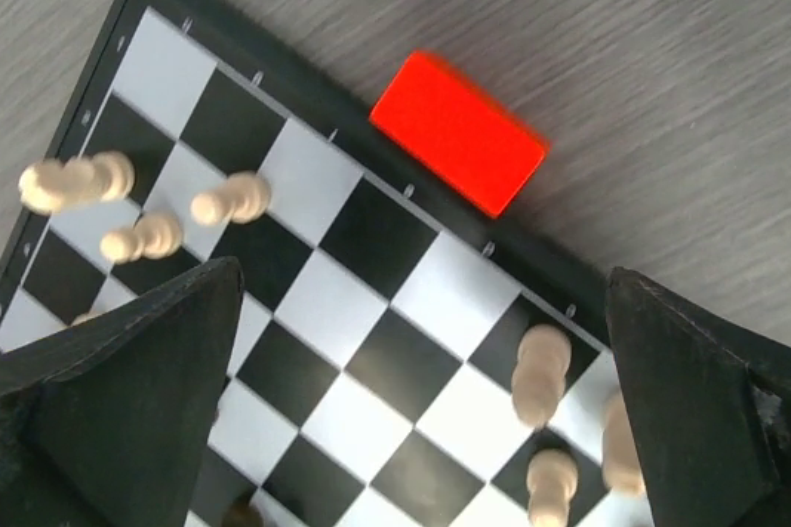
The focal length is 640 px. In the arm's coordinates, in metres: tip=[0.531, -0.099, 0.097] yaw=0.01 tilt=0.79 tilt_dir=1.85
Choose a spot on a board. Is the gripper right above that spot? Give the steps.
Board: pixel (374, 443)
Where the gripper would land: (469, 239)
Error right in the picture: about -0.035 m
Error up in the picture: about -0.076 m
Picture right, in the arm's axes = (cos(yaw), sin(yaw)) = (cos(0.01), sin(0.01)) = (1.000, 0.010)
Picture up, in the arm's axes = (-sin(yaw), cos(yaw)) = (-0.010, 1.000)
Move = error right * picture right + error up * picture up = -0.035 * (1.000, 0.010) + (-0.076) * (-0.010, 1.000) = (-0.034, -0.076) m
Goal = tip + move = (0.531, -0.099) + (-0.034, -0.076) = (0.497, -0.175) m
Length of the move = sqrt((-0.034)^2 + (-0.076)^2) = 0.083 m
Lined up (within 0.02 m)? 0.083 >= 0.02, so no
